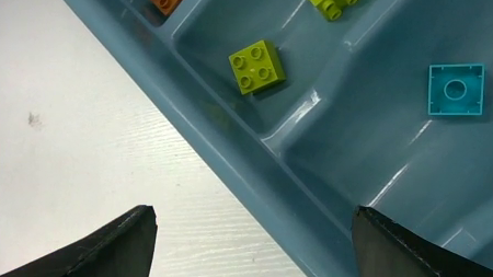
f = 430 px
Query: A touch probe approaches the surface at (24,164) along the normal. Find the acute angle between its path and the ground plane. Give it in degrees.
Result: 90°
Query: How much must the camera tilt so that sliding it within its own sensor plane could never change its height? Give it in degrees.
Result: 23°
